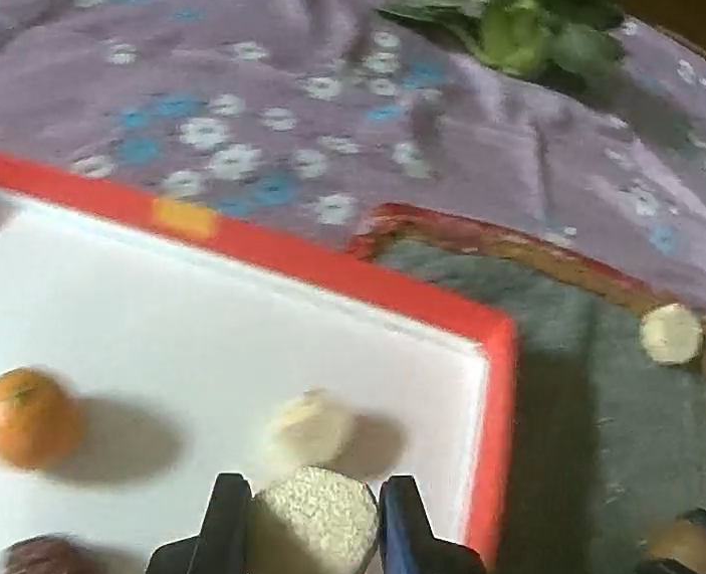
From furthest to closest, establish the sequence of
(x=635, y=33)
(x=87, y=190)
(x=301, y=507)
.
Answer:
(x=635, y=33)
(x=87, y=190)
(x=301, y=507)

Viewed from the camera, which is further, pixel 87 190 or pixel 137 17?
pixel 137 17

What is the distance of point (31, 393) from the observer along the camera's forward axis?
0.549 feet

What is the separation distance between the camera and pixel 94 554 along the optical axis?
0.547ft

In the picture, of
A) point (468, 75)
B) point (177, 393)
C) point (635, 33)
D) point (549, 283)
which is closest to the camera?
point (177, 393)

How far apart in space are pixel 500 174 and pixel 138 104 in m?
0.209

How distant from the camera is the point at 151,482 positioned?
0.614 ft

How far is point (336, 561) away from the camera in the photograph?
0.107 metres

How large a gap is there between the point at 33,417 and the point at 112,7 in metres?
0.315

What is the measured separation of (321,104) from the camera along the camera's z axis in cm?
35.2

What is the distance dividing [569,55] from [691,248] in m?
0.152

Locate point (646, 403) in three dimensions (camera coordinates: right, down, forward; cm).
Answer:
(14.4, 5.3, 27.5)

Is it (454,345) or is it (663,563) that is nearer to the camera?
(663,563)

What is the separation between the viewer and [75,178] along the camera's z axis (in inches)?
9.21

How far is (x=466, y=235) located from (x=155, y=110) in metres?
0.176

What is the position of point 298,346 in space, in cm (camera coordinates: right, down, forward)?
(-2.1, 2.3, 23.7)

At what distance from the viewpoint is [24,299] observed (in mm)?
220

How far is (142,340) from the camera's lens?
221 millimetres

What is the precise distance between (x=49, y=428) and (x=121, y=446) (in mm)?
30

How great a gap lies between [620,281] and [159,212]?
235mm

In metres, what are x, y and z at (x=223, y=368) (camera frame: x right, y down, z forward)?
(-0.047, 0.029, 0.222)

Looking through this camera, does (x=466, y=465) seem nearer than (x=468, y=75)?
Yes

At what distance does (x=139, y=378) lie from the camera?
211 millimetres
